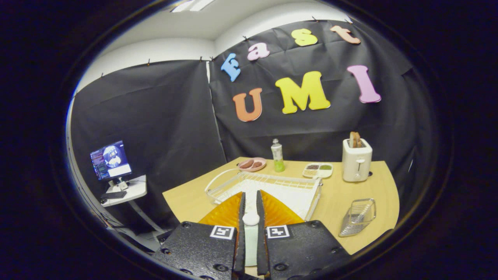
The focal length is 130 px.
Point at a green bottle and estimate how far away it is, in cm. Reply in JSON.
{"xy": [277, 155], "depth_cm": 68.9}
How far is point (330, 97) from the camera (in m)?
0.628
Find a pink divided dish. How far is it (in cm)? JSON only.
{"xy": [252, 164], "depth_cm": 88.2}
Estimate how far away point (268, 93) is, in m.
0.890
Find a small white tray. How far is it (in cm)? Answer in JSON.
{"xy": [318, 170], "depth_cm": 61.3}
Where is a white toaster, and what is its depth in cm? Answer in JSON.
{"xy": [356, 159], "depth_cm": 36.5}
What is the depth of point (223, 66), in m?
1.027
